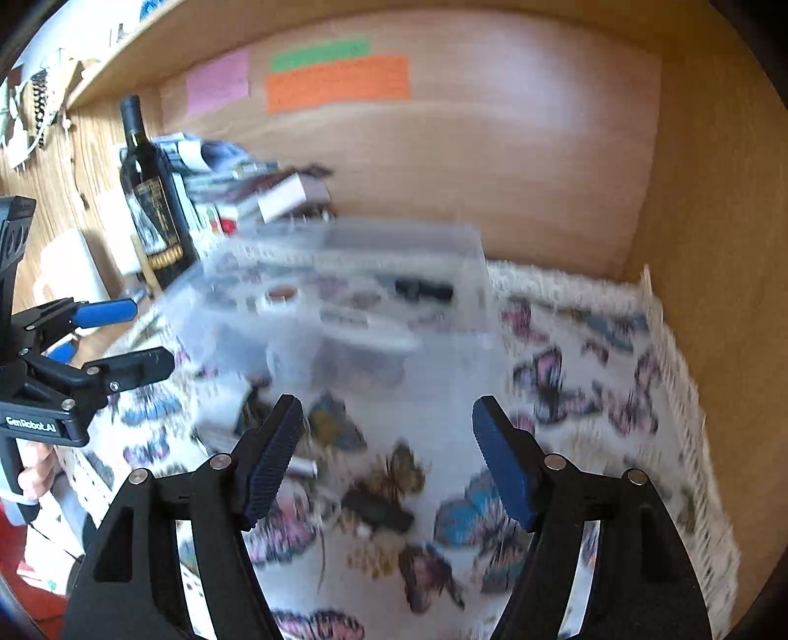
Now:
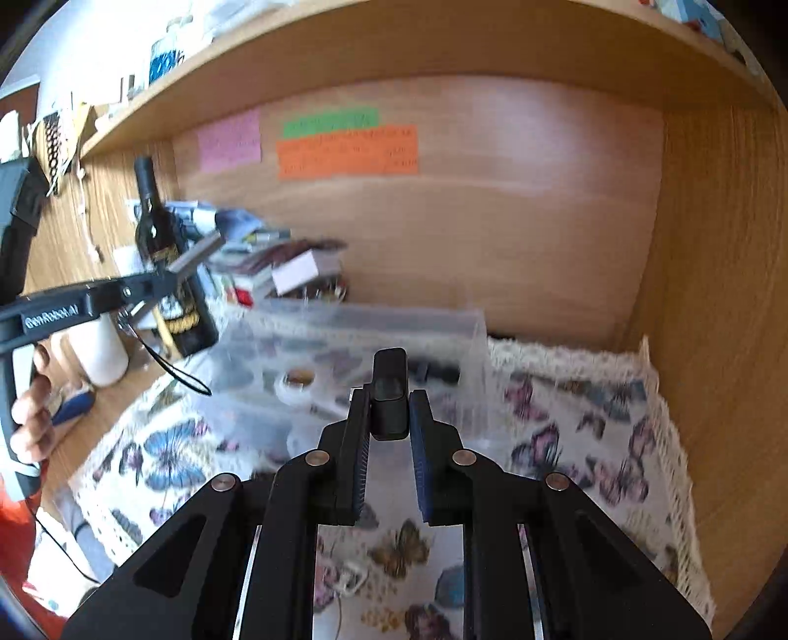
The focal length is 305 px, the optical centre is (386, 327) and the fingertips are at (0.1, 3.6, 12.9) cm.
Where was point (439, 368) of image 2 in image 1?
[431, 287]
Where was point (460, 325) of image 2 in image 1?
[453, 244]
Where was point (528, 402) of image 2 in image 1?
[527, 325]
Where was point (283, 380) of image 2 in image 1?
[265, 296]
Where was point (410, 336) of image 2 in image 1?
[402, 257]
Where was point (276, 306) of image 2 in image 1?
[261, 231]
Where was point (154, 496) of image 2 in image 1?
[129, 432]
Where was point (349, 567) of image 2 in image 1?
[325, 495]
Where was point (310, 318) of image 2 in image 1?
[296, 242]
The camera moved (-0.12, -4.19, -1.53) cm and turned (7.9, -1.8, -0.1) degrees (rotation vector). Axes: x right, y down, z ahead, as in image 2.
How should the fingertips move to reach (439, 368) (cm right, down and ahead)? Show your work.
Same point in image 1: (431, 287)
Lens distortion: small
Corrected for the turn = (431, 287) rotated by (-7.9, 1.8, 0.1) degrees = (440, 329)
Parallax in y = 329 - 368 = -39 px
Pixels from centre = 329 - 327 = 2 px
Depth = (focal length * move down - pixels from centre * move ahead) / parallax = (305 * (-4.19) - 2 * (-1.53)) / (-39) = (-1277.95 - (-3.06)) / (-39) = -1274.89 / (-39) = 32.7 cm
Right of the camera = (x - centre x) * depth / focal length = (439 - 386) * 32.7 / 305 = 5.7 cm
Down from the camera = (y - centre y) * depth / focal length = (368 - 327) * 32.7 / 305 = 4.4 cm
From the fingertips = (right, down, depth) - fingertips = (5.7, 4.4, 32.7) - (0.1, 3.6, 12.9) = (5.6, 0.8, 19.8) cm
Between the fingers? no
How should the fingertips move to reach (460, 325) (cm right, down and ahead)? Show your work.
Same point in image 1: (453, 244)
Lens distortion: too large to triangulate
Estimated depth ~ 31.5 cm
Right of the camera ~ 7.8 cm
Down from the camera ~ -0.2 cm
From the fingertips = (right, down, depth) - fingertips = (7.8, -0.2, 31.5) - (0.1, 3.6, 12.9) = (7.7, -3.8, 18.6) cm
Between the fingers? no
